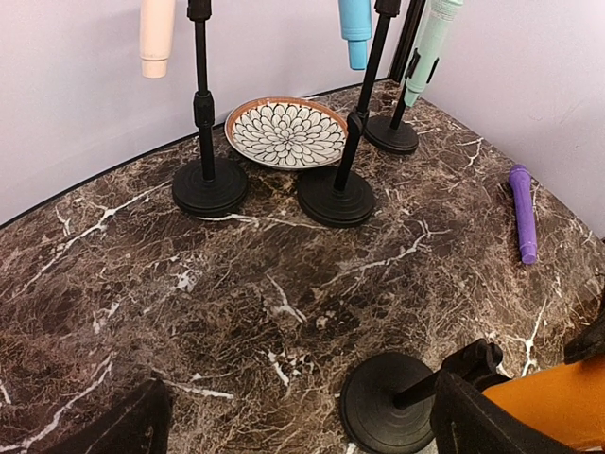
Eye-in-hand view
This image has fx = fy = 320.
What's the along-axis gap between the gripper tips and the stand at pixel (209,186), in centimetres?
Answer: 34.8 centimetres
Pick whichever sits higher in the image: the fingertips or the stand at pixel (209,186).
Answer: the stand at pixel (209,186)
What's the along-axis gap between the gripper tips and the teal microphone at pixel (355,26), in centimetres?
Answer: 26.9 centimetres
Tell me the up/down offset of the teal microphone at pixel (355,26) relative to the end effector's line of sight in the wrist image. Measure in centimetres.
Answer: up: 15.8 centimetres
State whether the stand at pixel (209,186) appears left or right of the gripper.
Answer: left
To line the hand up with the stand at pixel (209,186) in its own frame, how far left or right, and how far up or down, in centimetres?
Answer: left: 11.9 centimetres / down: 3.4 centimetres
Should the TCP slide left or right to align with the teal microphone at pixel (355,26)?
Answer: right
